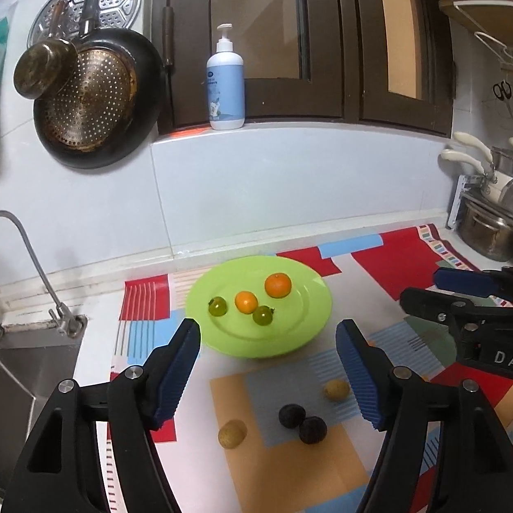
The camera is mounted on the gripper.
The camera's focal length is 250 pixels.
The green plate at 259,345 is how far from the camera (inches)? 12.2 inches
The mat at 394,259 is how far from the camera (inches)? 18.8 inches
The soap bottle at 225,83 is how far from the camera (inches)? 12.4 inches
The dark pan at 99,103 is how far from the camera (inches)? 9.3 inches
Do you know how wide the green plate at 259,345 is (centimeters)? 21.9 centimeters
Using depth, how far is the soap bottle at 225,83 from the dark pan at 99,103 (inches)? 7.5 inches
